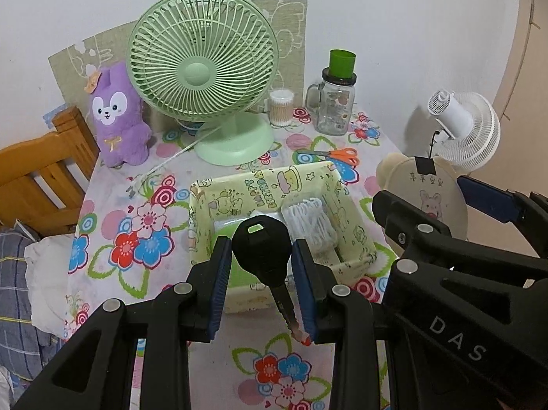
Query: Which item needs a wide doorway for the arm to carry it through, the cotton-swab jar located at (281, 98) or the green table fan?
Result: The green table fan
Query: Counting items across the picture from one side, which side, right or left, should you count from for the purple plush to be counted before the black key located at (261, 242)?
Result: Left
Query: A helper must lay a rope straight from the camera to one object. Which requires the shortest rope, the green table fan or the cotton-swab jar?
Result: The green table fan
Query: To get the black key located at (261, 242) sliding away from the purple plush, which side of it do I hit, left or right, camera view?
Result: Left
Query: A tally swapped the sizes of the two items. Which item, the green table fan or the cotton-swab jar, did it record as the large one?
Result: The cotton-swab jar
Query: Which would a lidar pulse from the camera bounce back from sooner: the black key located at (261, 242) or the green table fan?
Result: The black key
